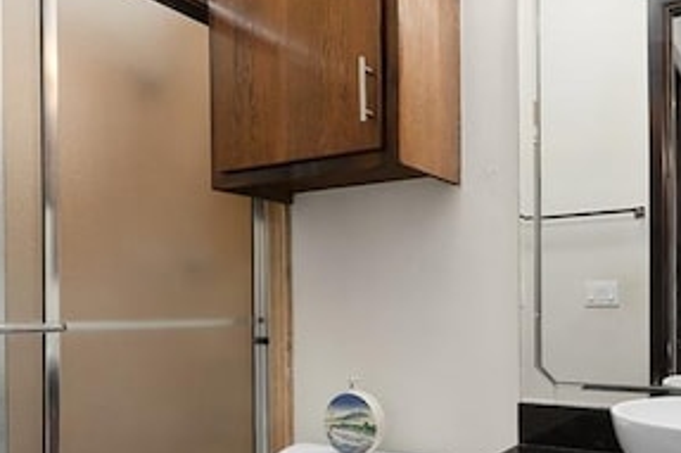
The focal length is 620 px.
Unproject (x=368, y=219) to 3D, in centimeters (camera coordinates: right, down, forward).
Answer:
(10, -1, 186)

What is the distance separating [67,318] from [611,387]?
1353 mm

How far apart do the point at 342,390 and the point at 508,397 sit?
0.54 metres

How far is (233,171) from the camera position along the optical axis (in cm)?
177

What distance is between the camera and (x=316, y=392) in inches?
75.6

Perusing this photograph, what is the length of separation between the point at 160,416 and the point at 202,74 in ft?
3.35

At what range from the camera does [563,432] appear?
142cm

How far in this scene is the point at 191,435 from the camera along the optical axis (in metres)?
1.86

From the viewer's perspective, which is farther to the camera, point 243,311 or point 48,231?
point 243,311

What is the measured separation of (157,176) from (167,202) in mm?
75

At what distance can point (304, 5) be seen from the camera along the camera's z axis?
1.65 metres

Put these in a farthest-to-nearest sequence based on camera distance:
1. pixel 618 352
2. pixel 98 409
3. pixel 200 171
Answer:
1. pixel 200 171
2. pixel 98 409
3. pixel 618 352

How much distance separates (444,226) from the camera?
67.4 inches

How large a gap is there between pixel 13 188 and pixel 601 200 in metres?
1.39

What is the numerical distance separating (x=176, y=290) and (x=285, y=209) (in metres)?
0.42

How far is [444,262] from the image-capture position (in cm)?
170

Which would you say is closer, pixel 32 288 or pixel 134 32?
pixel 32 288

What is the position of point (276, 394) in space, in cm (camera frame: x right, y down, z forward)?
(-19, 54, 198)

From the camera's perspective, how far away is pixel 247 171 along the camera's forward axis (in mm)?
1751

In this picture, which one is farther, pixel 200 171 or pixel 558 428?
pixel 200 171

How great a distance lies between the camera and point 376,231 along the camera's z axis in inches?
72.4

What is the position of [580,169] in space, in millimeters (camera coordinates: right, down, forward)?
(605, -139, 1517)

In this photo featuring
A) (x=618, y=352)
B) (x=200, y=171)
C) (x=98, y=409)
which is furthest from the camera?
(x=200, y=171)
